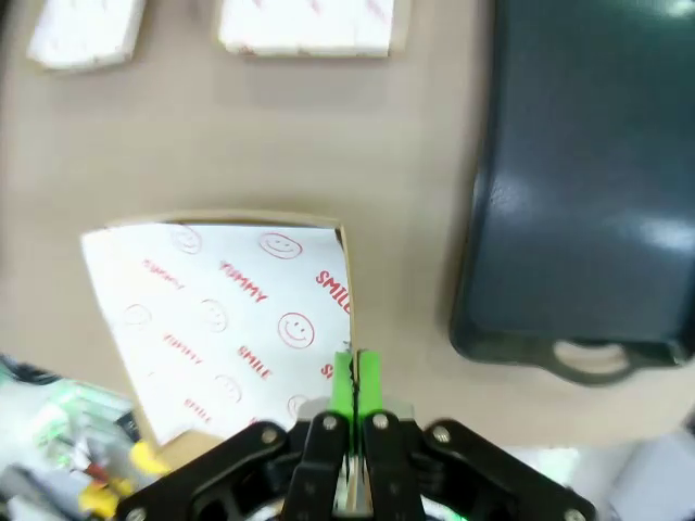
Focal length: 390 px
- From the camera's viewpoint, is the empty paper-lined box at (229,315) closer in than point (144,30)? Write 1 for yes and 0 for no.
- 1
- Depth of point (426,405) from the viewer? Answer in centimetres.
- Close to 33.5 cm.
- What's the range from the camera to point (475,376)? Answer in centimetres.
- Roughly 32.6 cm from the viewpoint.
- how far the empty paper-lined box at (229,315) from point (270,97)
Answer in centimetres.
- Somewhere around 18.6 cm.
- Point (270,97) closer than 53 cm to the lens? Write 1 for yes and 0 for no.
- 1
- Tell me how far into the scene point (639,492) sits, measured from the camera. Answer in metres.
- That's 1.247 m.
